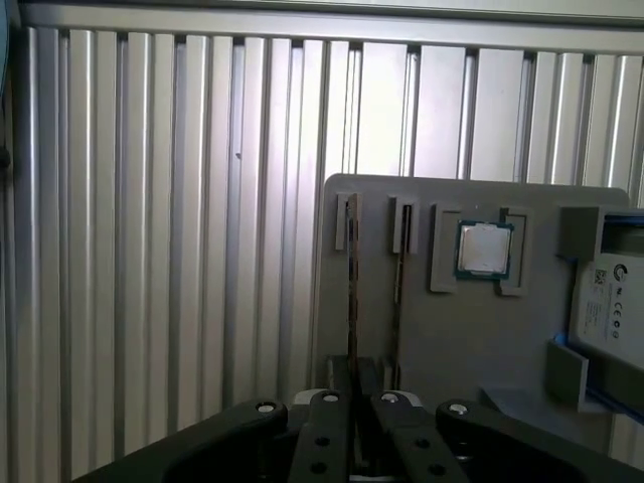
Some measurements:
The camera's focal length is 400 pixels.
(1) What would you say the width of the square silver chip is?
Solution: About 3.2 cm.
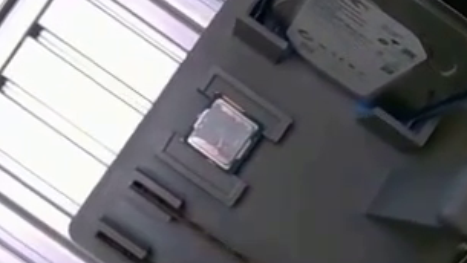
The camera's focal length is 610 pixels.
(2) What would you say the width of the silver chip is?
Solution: About 3.5 cm.
